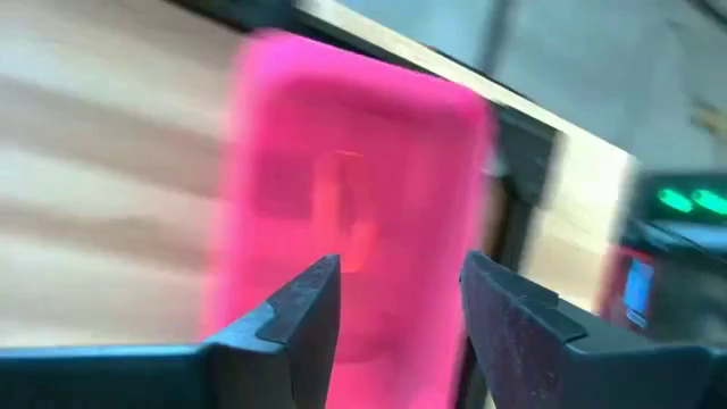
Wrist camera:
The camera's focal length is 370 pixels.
So which is further, point [202, 84] or point [245, 331]?
A. point [202, 84]
B. point [245, 331]
A. point [202, 84]

I want to know how far point [562, 200] is from the camera.
A. 181 millimetres
B. 515 millimetres
C. 867 millimetres
D. 305 millimetres
D. 305 millimetres

Tell me the distance between the camera and point [95, 21].
A. 41 millimetres
B. 183 millimetres
C. 68 millimetres
D. 112 millimetres
B. 183 millimetres

From where this photo was taken, how far away is point [170, 41]?
A. 196 millimetres
B. 90 millimetres
A. 196 millimetres

Checking: how far is point [95, 21] from point [170, 41]?
A. 55 millimetres
B. 34 millimetres
B. 34 millimetres

what depth is point [285, 199] at
A. 577 millimetres
B. 357 millimetres
C. 136 millimetres
D. 221 millimetres
D. 221 millimetres

